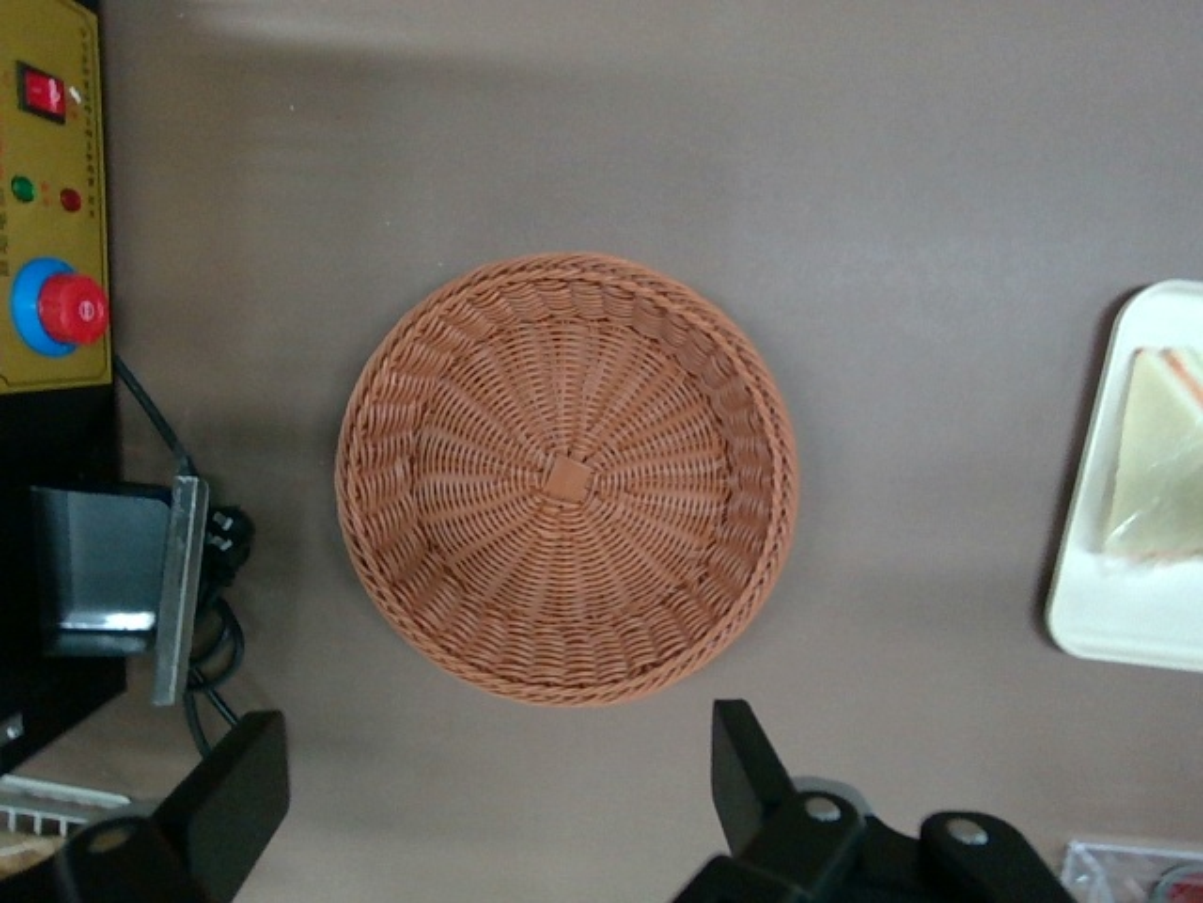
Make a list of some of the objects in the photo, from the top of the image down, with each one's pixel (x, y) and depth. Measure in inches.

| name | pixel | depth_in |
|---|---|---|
| yellow control box | [55, 333] | 16.6 |
| round wicker basket | [562, 478] | 19.7 |
| white rectangular tray | [1100, 606] | 20.5 |
| white plastic basket | [29, 806] | 21.3 |

